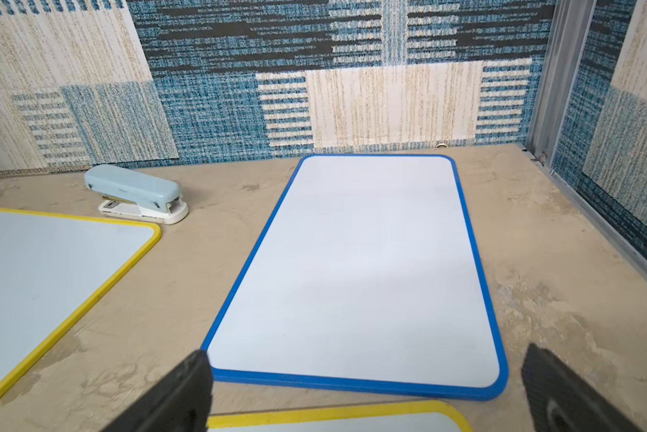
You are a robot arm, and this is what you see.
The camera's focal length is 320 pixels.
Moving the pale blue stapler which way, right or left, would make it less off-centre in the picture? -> Right.
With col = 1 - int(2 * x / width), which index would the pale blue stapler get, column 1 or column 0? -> Column 1.
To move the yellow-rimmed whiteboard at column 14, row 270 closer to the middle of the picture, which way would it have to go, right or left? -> Right.
